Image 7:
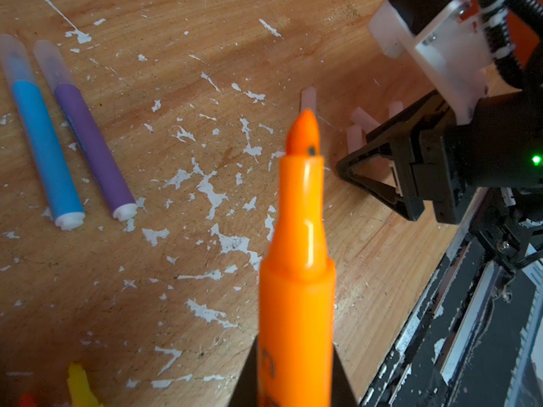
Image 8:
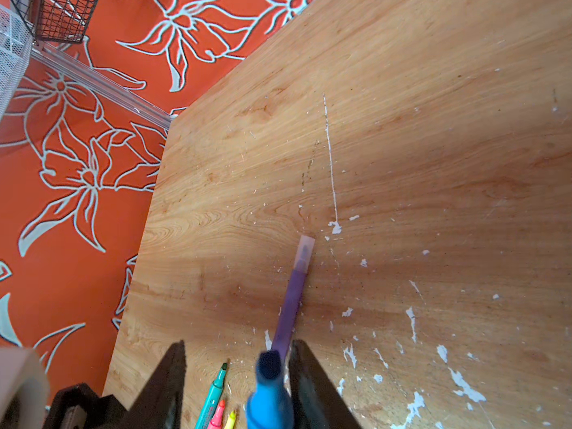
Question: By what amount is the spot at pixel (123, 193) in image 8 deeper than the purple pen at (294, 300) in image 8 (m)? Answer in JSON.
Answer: {"value_m": 0.384}

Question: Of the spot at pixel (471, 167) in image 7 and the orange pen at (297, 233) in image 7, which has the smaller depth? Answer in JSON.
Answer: {"value": "orange pen at (297, 233) in image 7"}

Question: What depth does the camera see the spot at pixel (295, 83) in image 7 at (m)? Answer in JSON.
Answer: {"value_m": 0.277}

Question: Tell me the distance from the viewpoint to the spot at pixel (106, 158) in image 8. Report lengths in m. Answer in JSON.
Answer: {"value_m": 0.654}

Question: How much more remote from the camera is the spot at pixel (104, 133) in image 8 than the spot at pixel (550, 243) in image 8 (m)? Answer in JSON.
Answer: {"value_m": 0.456}

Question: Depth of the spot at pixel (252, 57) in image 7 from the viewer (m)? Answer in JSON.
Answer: {"value_m": 0.269}

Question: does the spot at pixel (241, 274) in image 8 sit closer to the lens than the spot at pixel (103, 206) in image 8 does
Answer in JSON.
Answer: {"value": true}

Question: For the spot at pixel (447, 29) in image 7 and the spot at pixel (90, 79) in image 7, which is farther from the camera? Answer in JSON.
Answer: {"value": "spot at pixel (90, 79) in image 7"}

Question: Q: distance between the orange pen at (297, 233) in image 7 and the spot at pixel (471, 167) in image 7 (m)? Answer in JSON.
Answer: {"value_m": 0.172}

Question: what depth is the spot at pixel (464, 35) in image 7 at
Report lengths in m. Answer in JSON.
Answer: {"value_m": 0.149}

